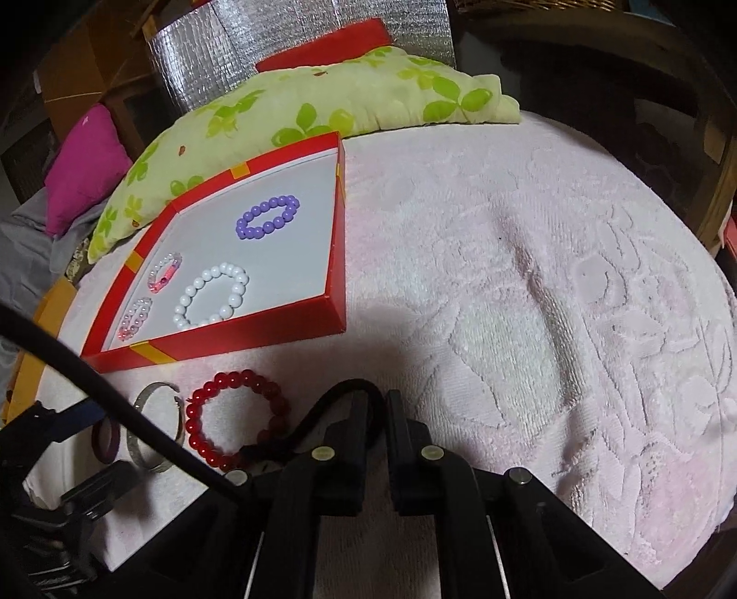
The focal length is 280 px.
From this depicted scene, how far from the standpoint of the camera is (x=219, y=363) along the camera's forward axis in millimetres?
155

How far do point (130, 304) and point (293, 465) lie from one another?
291 millimetres

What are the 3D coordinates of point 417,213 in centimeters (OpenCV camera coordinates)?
(3.4, -8.6, 20.6)

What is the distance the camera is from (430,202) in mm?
212

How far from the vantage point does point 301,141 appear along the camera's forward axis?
28.8cm

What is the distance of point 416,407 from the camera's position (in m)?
0.121

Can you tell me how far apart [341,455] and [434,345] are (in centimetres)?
7.6

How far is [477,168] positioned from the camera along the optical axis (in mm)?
239

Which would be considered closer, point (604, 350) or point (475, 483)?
point (475, 483)

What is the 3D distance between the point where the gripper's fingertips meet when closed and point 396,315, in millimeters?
48

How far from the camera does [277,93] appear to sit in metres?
0.301

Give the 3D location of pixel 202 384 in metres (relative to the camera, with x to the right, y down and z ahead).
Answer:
(-0.105, 0.037, 0.149)

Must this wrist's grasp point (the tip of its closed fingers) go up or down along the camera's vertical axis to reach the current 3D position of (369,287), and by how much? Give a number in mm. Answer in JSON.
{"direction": "up", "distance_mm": 59}

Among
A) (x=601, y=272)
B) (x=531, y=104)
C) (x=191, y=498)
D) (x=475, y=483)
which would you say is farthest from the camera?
(x=531, y=104)

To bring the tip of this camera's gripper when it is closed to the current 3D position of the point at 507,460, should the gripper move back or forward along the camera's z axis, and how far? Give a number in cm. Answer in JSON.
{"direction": "back", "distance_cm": 3.0}

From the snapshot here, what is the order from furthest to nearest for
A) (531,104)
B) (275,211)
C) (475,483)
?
1. (531,104)
2. (275,211)
3. (475,483)

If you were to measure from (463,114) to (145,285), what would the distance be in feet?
1.531

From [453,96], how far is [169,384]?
46.4 centimetres

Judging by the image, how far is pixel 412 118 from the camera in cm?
32.3

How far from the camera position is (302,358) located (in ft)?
0.480

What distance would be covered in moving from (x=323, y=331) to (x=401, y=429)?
73mm

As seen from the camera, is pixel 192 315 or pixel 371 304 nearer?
pixel 371 304

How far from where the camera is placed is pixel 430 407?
119 mm

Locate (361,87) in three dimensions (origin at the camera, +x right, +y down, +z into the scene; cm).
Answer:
(-1.7, -33.0, 29.2)

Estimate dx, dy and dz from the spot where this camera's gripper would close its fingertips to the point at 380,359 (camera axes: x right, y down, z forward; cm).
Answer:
(0.2, -1.9, 0.9)

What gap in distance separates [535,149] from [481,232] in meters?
0.213

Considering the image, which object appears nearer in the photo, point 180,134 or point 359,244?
point 359,244
